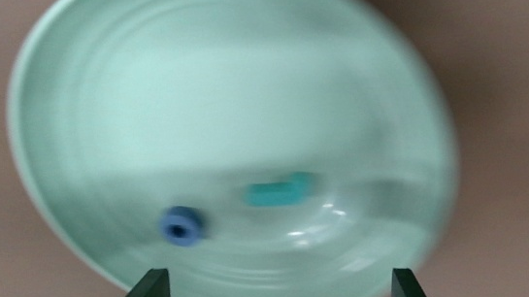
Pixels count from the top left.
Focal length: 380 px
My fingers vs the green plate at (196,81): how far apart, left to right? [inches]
1.6in left
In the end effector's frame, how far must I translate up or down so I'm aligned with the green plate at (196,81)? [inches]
3.4in up
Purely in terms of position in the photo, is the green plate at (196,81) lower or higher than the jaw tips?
higher
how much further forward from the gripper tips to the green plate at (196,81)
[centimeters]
1.7cm
